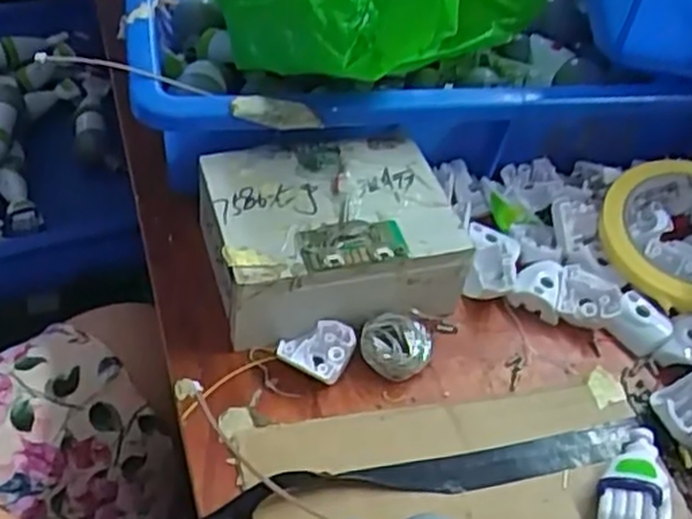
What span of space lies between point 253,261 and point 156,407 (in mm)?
128

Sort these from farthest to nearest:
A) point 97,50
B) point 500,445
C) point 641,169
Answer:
1. point 97,50
2. point 641,169
3. point 500,445

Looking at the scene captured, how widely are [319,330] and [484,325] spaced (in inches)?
3.68

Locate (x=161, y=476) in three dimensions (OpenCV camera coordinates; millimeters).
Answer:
(-107, 125, 456)

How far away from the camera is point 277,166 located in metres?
0.41

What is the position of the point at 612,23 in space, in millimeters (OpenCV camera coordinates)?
(157, -139, 462)

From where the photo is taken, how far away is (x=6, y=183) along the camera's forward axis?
723mm

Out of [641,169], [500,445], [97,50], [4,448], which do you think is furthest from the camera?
[97,50]

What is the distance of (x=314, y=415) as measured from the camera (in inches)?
14.60

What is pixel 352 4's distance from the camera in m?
0.39

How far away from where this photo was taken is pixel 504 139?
0.46m

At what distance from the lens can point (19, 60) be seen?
0.81 m

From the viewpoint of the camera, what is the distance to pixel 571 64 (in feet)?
1.62

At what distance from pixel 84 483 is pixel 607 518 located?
0.27 m

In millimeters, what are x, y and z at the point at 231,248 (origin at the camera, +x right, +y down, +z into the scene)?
(-53, -5, 364)

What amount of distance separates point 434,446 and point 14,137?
56.2 centimetres

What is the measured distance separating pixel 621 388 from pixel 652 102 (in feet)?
0.56

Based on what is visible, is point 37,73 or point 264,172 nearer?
point 264,172

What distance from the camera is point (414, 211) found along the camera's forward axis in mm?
401

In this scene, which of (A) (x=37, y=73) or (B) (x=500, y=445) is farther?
(A) (x=37, y=73)

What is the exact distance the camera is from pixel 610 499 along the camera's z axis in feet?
1.11

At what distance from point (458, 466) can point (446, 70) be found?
266mm
